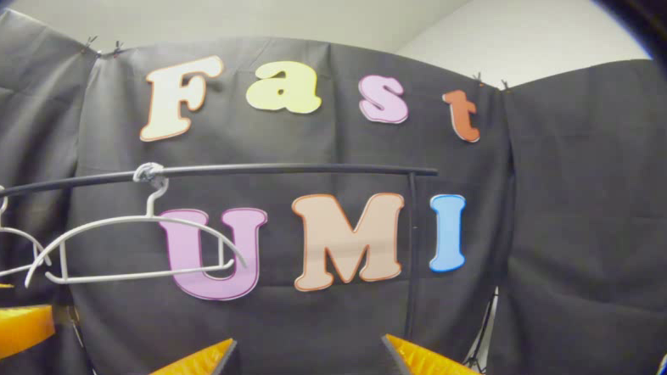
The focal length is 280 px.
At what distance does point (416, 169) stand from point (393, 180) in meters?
0.336

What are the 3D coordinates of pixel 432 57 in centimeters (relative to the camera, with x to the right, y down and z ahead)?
(64.0, -96.5, 146.2)

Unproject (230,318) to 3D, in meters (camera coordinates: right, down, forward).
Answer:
(-0.283, 0.405, 0.630)

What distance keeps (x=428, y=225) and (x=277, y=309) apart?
1.797ft

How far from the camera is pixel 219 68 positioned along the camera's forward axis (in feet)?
2.547

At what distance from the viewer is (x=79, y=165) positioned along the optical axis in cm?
57.2

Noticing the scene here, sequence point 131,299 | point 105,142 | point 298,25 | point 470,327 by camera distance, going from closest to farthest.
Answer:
point 131,299, point 105,142, point 470,327, point 298,25

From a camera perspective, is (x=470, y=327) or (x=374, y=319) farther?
(x=470, y=327)

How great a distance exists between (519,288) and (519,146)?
26.41 inches

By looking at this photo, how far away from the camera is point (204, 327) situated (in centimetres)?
59.9

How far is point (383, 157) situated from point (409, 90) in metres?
0.358

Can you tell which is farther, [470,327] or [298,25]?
[298,25]

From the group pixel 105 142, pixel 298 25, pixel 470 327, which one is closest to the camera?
pixel 105 142

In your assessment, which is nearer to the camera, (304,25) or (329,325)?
(329,325)

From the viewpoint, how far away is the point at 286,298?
0.688 metres

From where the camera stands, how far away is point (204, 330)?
597 mm

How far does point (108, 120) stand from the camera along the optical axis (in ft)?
2.071

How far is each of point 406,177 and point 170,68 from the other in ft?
2.963

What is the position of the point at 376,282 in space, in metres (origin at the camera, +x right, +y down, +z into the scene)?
(0.135, 0.320, 0.765)

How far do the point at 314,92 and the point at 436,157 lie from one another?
1.557 ft

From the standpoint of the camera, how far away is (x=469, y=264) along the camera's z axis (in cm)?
85.5

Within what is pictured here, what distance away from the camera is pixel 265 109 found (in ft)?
2.564

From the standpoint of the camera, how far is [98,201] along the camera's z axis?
529 mm
